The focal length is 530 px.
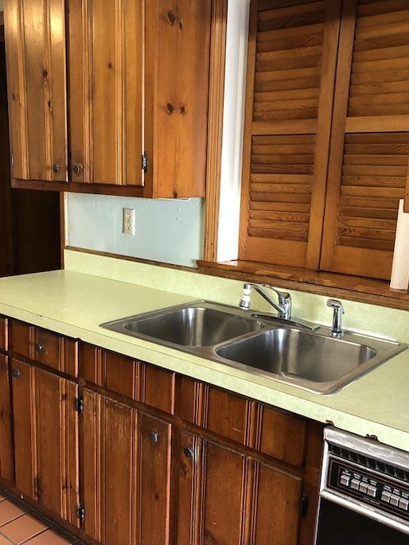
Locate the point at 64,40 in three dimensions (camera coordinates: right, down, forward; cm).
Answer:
(-53, -88, 205)

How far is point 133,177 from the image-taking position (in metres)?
1.93

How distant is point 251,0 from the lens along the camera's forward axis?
206 centimetres

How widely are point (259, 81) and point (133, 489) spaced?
1.54 m

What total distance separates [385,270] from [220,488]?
3.04 ft

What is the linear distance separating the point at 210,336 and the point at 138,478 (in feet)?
1.96

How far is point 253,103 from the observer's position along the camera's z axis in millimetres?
2097

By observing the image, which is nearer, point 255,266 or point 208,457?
point 208,457

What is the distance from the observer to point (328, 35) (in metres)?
1.87

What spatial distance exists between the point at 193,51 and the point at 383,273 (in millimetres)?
1047

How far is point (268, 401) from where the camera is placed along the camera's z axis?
129 centimetres

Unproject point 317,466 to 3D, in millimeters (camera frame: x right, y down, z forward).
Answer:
(266, 458, 1242)

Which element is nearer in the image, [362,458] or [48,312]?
[362,458]

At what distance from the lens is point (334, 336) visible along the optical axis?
5.63 feet

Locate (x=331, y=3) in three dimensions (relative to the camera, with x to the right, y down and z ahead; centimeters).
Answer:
(43, -91, 185)

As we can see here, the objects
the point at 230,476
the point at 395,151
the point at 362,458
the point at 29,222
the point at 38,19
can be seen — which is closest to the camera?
the point at 362,458

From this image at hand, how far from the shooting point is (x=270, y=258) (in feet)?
6.97

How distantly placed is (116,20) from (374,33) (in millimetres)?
869

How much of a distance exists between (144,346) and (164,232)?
2.77 ft

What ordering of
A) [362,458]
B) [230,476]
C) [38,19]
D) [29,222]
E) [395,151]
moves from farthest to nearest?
[29,222] > [38,19] > [395,151] > [230,476] > [362,458]

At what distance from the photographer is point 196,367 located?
1.43 meters

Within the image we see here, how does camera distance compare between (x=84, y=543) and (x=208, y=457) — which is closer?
(x=208, y=457)

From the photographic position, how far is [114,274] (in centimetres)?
251
